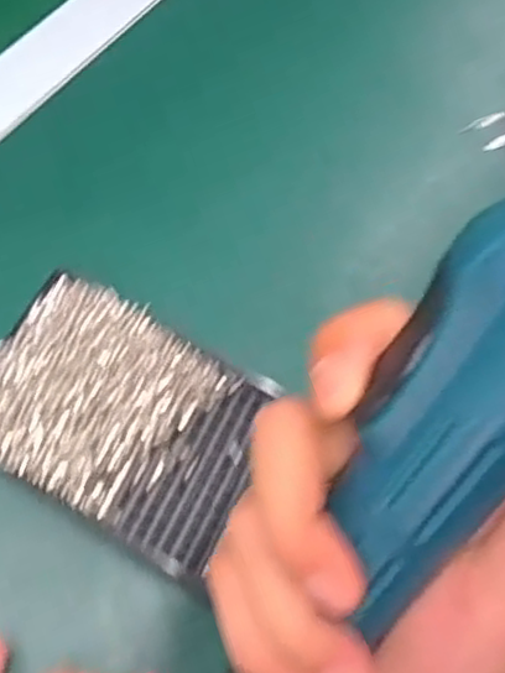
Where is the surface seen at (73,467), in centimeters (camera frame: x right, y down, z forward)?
(-7.6, 5.3, 35.7)

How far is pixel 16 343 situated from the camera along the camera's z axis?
363 mm

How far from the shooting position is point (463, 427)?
20.1 centimetres

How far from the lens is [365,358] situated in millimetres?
214

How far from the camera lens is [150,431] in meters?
0.370

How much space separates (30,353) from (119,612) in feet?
0.361

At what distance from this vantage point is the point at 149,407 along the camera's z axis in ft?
1.219

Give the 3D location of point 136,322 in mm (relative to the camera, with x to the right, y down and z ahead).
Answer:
(-53, -8, 376)

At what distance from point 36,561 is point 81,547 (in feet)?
0.064

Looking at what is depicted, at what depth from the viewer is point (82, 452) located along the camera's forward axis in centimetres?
35.9

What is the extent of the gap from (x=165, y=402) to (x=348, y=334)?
0.172 m

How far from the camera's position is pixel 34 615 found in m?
0.355

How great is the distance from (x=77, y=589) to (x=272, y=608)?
15.9cm

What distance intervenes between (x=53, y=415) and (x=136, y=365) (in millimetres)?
42

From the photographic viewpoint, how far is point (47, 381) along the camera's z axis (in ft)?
1.173

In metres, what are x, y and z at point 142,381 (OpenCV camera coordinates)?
(-0.049, 0.018, 0.372)

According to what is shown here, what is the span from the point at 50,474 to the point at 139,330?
0.071 m

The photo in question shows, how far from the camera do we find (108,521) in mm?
357
